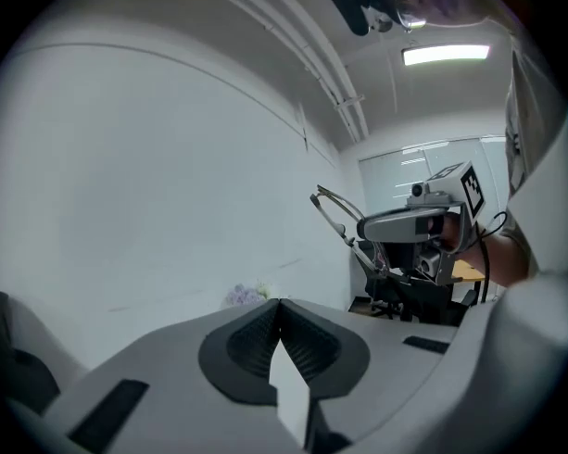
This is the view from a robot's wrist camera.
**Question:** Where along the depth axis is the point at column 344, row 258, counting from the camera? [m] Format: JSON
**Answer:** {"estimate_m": 1.59}

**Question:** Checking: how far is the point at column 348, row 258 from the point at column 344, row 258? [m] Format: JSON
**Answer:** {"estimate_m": 0.20}

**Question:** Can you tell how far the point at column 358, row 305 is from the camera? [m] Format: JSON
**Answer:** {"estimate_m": 1.67}

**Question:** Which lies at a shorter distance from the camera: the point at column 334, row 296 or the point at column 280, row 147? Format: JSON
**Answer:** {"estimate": "point at column 280, row 147"}

